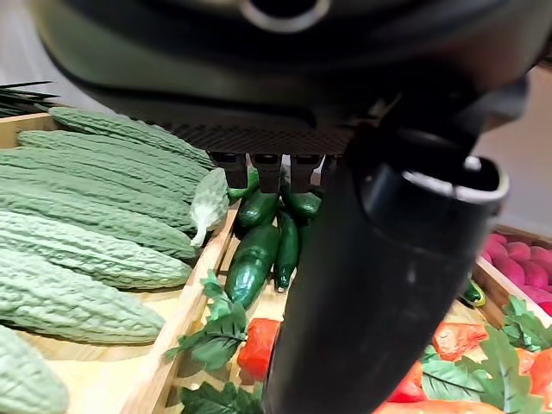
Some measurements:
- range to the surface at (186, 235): 280 mm
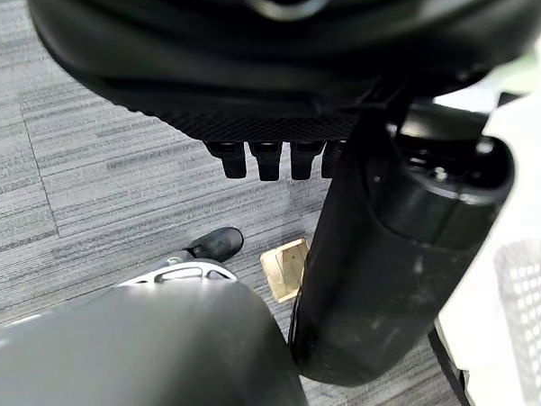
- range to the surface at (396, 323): 60 mm
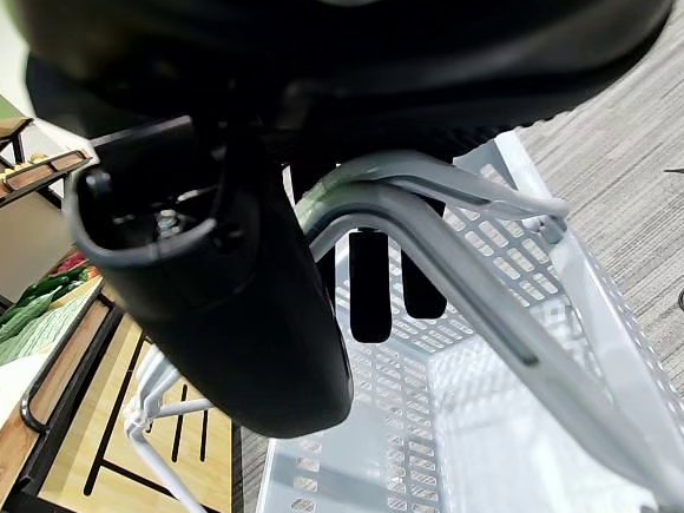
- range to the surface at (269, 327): 62 mm
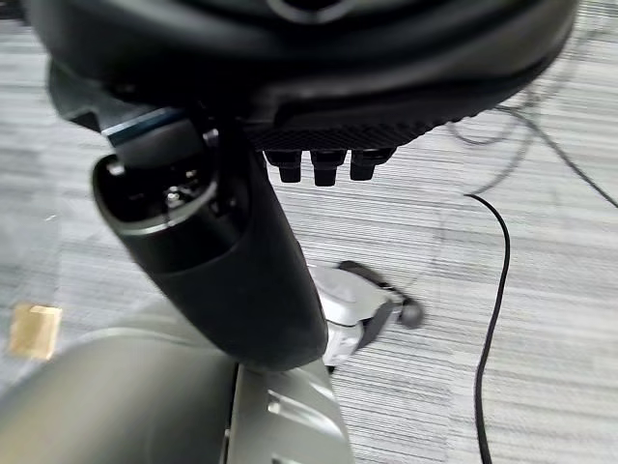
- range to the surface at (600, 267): 595 mm
